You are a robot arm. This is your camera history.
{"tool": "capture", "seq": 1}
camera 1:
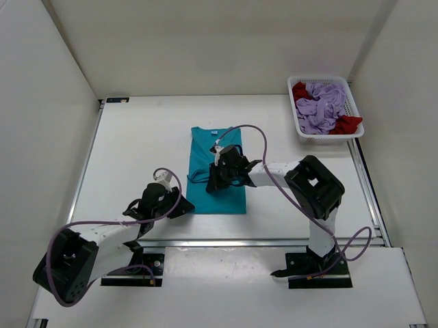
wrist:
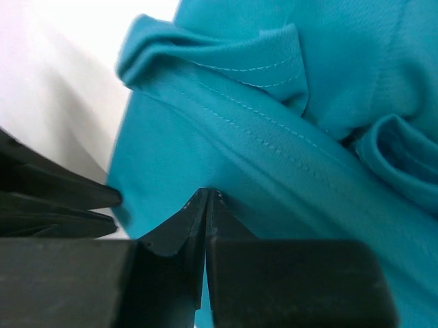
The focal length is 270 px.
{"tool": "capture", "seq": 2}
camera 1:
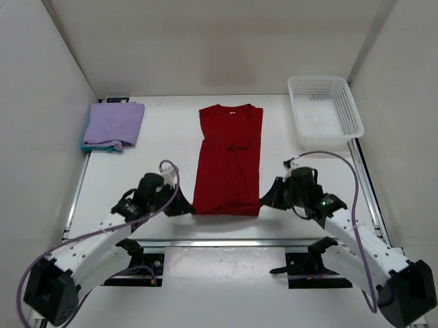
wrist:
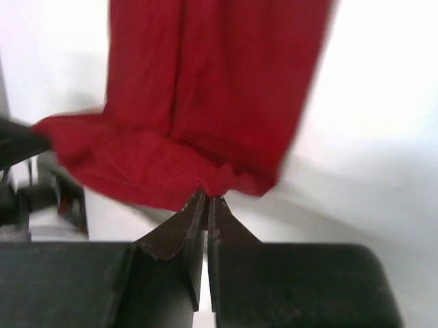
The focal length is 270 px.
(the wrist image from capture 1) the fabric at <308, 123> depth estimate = 110 millimetres
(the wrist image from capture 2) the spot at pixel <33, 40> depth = 441 millimetres
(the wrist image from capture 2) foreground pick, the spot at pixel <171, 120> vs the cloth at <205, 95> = the cloth at <205, 95>
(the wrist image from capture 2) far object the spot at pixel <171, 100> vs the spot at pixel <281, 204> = the spot at pixel <171, 100>
